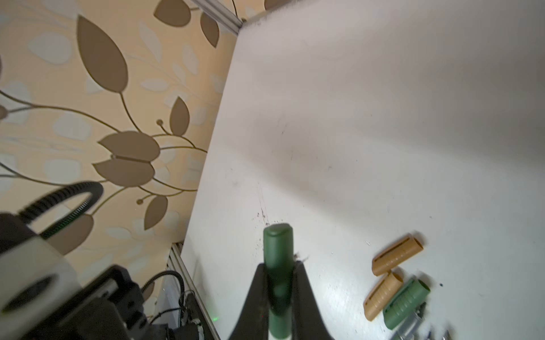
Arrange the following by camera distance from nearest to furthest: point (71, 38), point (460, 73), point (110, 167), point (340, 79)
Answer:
point (460, 73)
point (340, 79)
point (71, 38)
point (110, 167)

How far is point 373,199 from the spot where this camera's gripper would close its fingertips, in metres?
0.186

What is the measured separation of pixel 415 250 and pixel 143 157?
65.8 centimetres

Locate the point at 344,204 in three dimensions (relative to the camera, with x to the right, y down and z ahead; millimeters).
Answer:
(90, 51, 264)

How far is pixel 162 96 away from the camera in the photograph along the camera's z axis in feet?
1.827

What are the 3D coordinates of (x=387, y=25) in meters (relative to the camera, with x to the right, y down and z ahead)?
(0.149, -0.182, 0.264)

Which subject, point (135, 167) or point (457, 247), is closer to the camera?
point (457, 247)

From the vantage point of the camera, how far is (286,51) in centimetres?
41.1

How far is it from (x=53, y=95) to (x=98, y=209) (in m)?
0.275

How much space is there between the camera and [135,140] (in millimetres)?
537

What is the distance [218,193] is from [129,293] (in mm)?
339

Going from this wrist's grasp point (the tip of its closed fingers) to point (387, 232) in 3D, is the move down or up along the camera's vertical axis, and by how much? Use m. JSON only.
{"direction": "down", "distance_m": 0.023}

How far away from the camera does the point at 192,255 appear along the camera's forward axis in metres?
0.560

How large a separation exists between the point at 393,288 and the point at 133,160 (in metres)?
0.651

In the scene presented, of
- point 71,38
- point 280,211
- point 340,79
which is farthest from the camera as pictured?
point 71,38

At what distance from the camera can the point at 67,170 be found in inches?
18.20

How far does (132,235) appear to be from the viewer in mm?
583

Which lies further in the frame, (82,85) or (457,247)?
(82,85)

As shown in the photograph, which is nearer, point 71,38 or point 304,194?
point 304,194

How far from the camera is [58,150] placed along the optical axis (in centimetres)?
44.6

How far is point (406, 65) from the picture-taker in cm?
23.8

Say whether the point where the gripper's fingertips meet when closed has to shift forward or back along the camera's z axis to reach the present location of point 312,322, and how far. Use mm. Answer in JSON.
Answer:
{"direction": "back", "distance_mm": 34}

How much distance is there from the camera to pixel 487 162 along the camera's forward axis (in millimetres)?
175

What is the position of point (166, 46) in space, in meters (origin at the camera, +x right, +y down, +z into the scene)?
(-0.319, -0.315, 0.538)

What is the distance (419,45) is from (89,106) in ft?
2.206

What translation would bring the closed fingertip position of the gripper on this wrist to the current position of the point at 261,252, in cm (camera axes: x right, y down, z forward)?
(-3.3, 10.6, 26.6)

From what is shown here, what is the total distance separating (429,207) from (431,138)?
0.070m
